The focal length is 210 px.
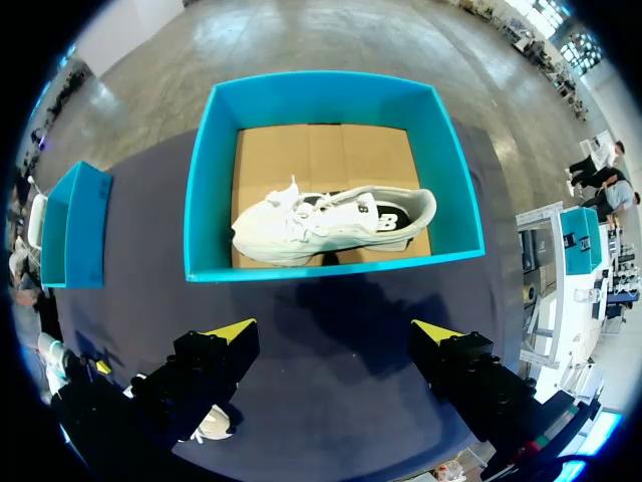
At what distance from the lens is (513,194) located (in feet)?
1.429

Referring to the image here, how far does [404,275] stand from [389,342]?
0.409ft

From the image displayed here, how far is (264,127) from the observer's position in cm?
35.6

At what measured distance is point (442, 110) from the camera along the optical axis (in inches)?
10.15

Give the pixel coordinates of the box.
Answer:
(331, 263)

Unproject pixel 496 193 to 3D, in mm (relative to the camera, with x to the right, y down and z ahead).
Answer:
(417, -139, 418)

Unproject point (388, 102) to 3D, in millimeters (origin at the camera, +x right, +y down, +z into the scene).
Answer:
(97, -262, 311)

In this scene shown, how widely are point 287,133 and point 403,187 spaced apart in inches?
9.72

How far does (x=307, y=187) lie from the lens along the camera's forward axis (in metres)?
0.352

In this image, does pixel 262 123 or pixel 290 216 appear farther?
pixel 262 123

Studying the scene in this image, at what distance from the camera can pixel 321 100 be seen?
11.95 inches

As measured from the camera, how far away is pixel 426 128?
313 millimetres

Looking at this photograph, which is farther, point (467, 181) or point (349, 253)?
point (349, 253)

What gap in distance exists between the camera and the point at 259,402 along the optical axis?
0.988 ft

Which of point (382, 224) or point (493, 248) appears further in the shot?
point (493, 248)

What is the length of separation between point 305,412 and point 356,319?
0.704ft

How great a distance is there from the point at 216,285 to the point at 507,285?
2.090 feet

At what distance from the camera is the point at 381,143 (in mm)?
379
